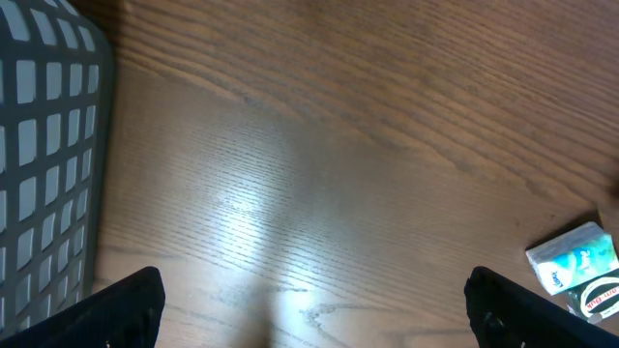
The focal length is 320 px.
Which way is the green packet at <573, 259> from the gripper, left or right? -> Right
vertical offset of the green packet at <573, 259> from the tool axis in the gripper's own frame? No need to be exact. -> 15 centimetres down
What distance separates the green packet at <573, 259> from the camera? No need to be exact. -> 33 centimetres
